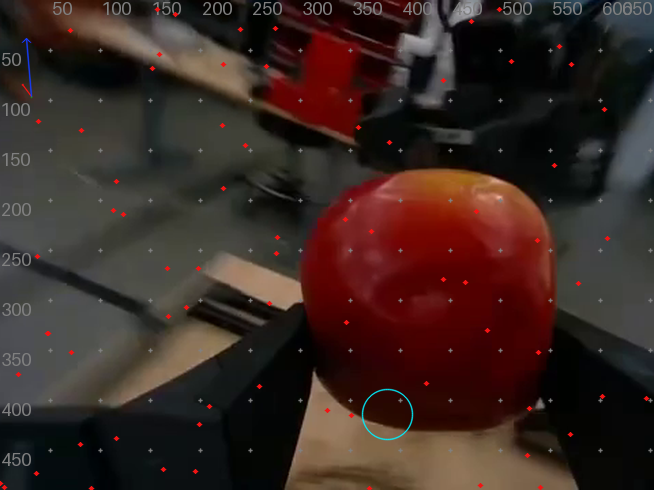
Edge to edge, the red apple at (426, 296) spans 0.049 meters.
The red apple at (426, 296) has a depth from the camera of 0.078 meters.
